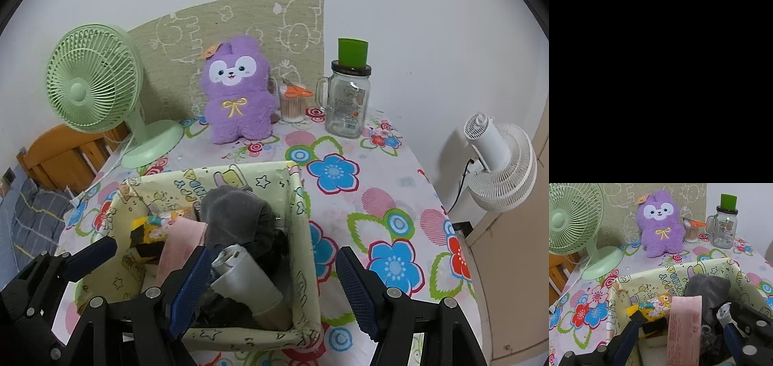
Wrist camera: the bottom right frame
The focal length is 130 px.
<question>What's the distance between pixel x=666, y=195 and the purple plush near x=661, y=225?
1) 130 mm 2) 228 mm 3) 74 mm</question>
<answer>1) 130 mm</answer>
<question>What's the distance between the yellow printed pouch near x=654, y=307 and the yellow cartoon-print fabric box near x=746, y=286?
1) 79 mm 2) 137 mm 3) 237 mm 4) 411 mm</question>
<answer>2) 137 mm</answer>
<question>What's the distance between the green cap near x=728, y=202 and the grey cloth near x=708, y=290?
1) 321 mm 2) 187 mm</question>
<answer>1) 321 mm</answer>
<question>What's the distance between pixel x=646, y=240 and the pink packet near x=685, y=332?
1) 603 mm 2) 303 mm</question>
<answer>2) 303 mm</answer>
